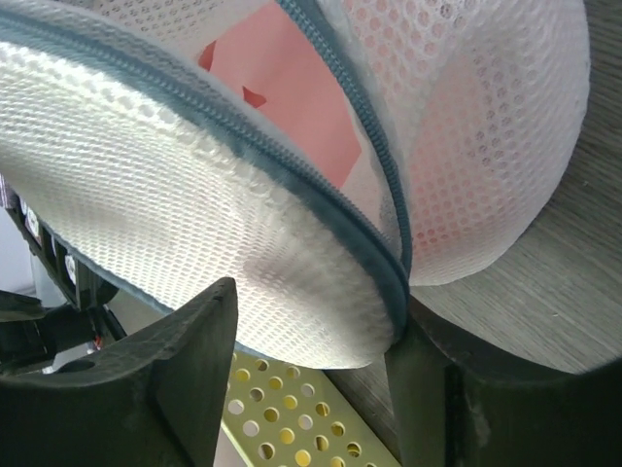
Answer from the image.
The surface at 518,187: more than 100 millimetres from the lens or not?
yes
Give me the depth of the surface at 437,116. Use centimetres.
approximately 11.6 centimetres
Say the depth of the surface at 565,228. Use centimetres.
approximately 16.4 centimetres
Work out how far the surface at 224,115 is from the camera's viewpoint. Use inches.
approximately 3.5 inches
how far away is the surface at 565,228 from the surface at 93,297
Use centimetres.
approximately 48.5 centimetres
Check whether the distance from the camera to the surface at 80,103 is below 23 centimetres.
yes
